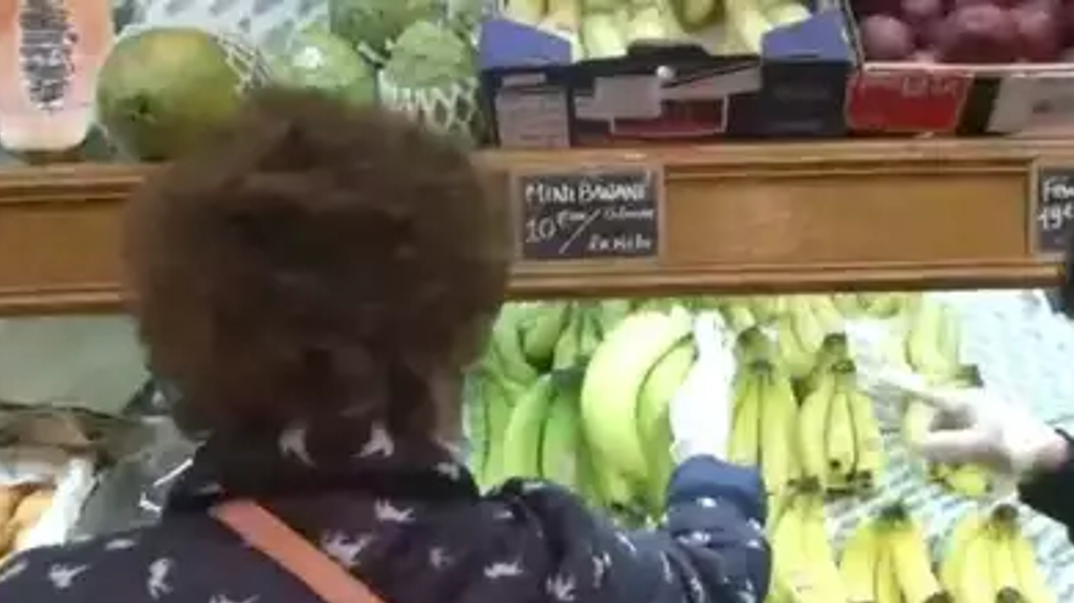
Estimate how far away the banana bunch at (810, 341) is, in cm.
257.2
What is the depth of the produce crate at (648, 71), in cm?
174.5
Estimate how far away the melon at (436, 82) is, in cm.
181.2
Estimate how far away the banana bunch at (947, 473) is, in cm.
242.2
